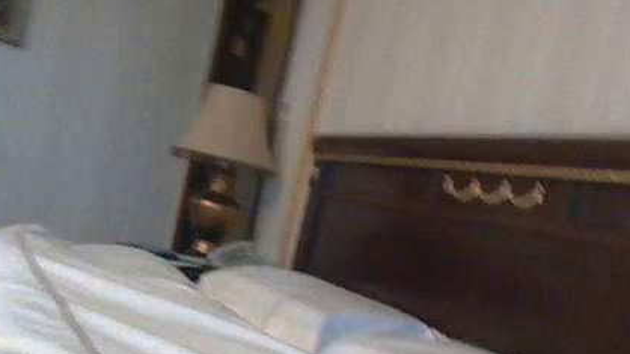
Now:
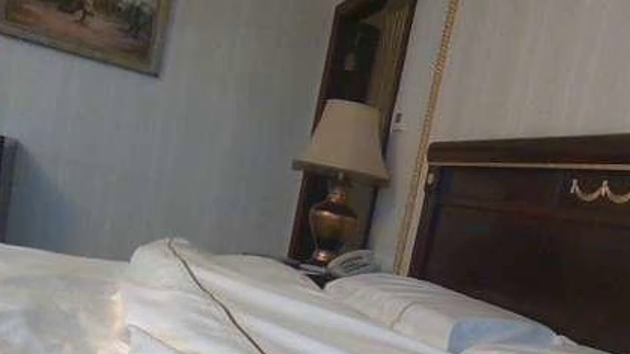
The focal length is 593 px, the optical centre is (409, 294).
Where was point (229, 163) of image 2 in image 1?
[105, 146]
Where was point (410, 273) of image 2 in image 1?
[294, 266]
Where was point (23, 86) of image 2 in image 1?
out of view
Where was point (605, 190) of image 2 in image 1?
[478, 191]
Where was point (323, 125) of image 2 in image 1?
[206, 111]
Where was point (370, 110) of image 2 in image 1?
[255, 98]
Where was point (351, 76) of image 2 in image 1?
[239, 61]
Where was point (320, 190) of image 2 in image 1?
[201, 179]
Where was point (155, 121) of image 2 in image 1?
[17, 95]
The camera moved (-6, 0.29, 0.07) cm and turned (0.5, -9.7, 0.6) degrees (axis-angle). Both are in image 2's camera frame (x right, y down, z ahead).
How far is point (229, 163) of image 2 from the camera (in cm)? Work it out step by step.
In image 1: (105, 146)
Lens distortion: small
Without the rotation = (105, 146) rotated by (-0.5, 9.7, -0.6) degrees = (222, 164)
Parallax in x = 222 - 229 = -7 px, too small to triangulate
Estimated depth ≈ 352.4 cm
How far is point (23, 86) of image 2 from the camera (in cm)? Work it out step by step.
In image 1: out of view, so can't triangulate
Estimated depth ≈ 299.1 cm
